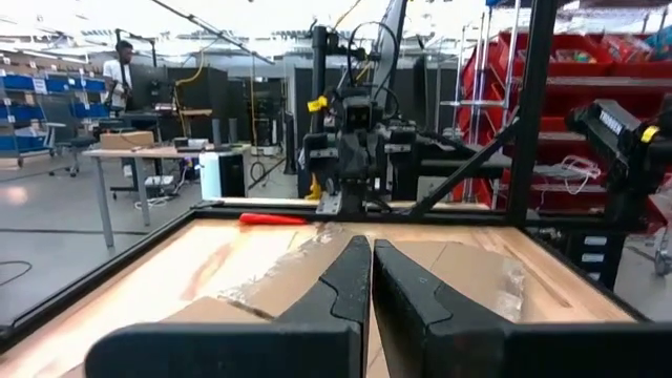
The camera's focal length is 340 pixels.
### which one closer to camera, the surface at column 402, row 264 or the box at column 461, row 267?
the surface at column 402, row 264

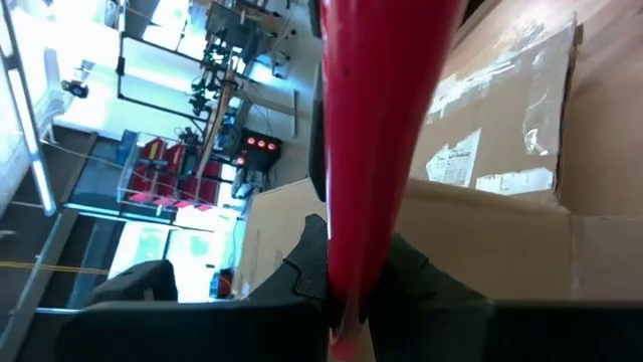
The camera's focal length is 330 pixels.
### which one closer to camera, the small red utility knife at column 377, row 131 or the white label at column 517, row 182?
the small red utility knife

